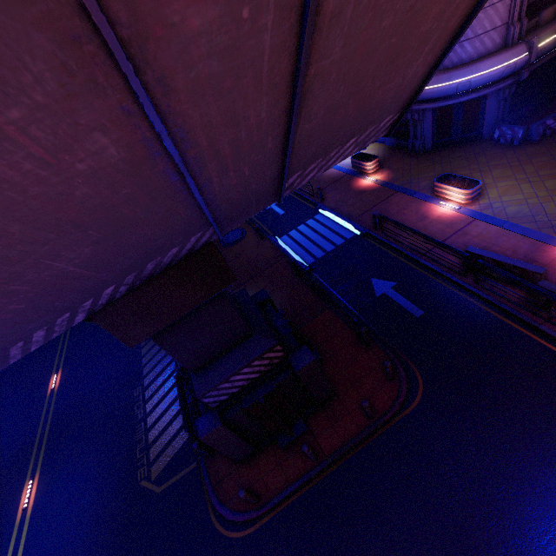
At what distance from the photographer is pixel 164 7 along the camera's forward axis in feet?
5.22

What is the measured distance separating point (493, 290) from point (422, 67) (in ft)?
30.8

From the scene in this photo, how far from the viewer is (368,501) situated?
785 cm

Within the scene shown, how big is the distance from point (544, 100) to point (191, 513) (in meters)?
29.1

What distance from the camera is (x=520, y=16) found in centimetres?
1376

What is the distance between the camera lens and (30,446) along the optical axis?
1377 centimetres

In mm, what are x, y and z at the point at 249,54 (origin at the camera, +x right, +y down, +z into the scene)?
(-224, -1771, 2201)

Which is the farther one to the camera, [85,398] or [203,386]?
[85,398]

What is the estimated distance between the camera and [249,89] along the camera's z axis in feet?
8.30

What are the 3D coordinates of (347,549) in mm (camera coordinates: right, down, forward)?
(1825, 7175, 7348)

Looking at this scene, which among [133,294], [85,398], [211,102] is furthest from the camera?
[85,398]

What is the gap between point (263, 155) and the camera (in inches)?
147

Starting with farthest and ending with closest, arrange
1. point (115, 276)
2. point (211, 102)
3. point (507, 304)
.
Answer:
point (507, 304) → point (115, 276) → point (211, 102)

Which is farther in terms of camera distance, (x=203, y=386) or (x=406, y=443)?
(x=406, y=443)

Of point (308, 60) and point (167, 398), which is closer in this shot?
point (308, 60)

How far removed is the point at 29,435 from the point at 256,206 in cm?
1807

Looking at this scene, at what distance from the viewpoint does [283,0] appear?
197 centimetres

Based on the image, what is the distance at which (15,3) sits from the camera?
1.25m

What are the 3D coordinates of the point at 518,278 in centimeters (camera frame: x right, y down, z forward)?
(797, 1, 923)

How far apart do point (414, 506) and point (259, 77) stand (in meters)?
10.1

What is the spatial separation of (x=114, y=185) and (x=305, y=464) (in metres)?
9.55

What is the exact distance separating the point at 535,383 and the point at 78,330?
24569 millimetres

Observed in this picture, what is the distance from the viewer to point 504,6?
1336 centimetres
